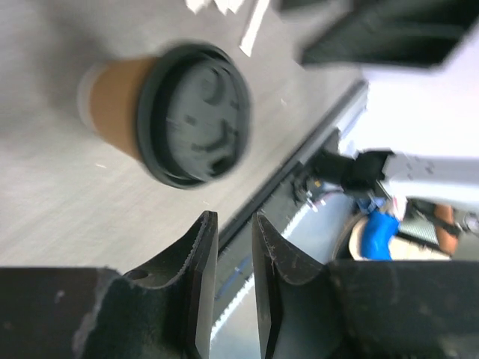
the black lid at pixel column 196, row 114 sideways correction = left by 2.0 cm
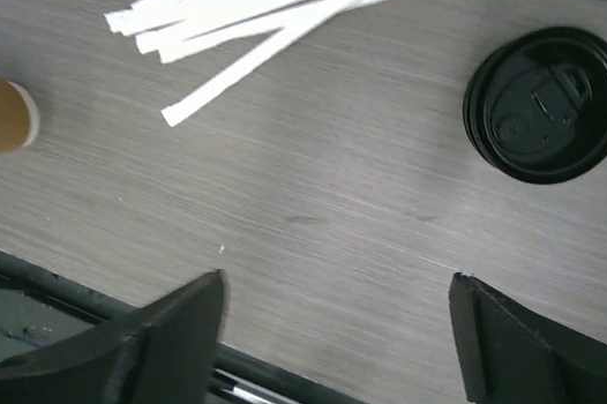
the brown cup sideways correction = left by 29.2 cm
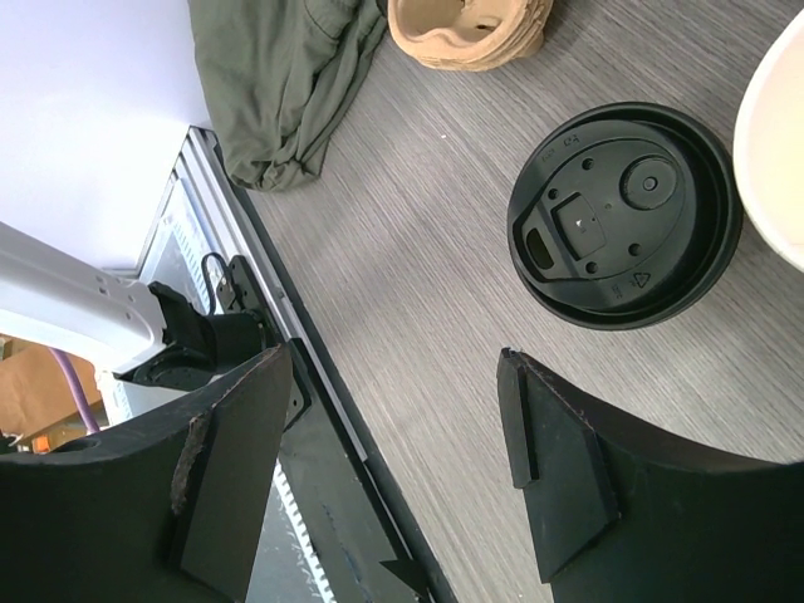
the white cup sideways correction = right by 9.8 cm
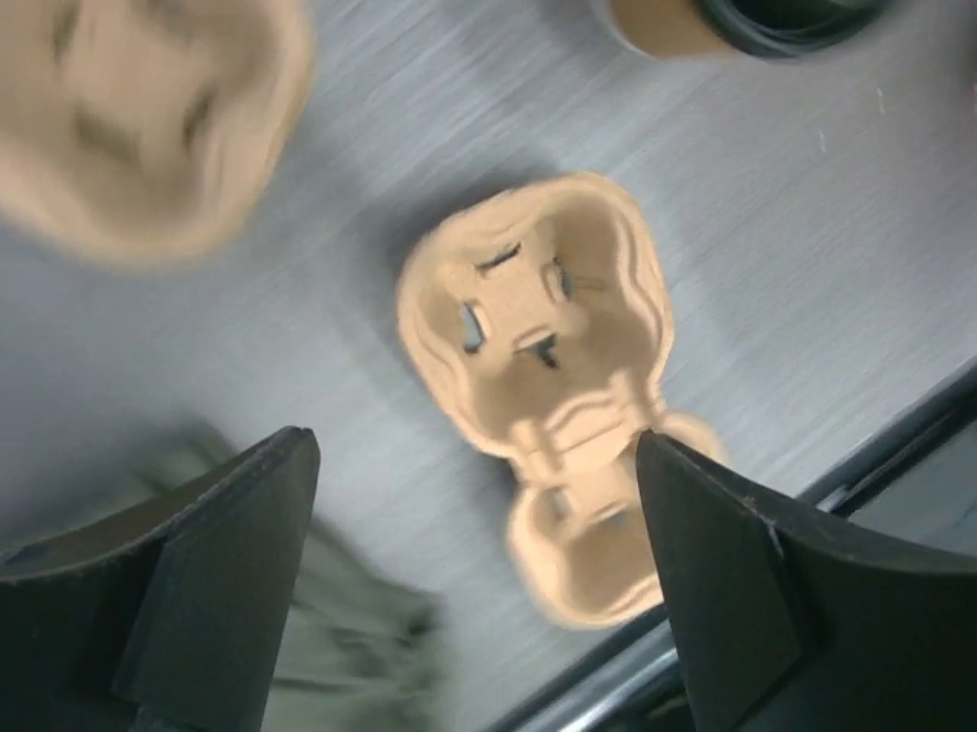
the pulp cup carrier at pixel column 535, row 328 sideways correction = right by 2.5 cm
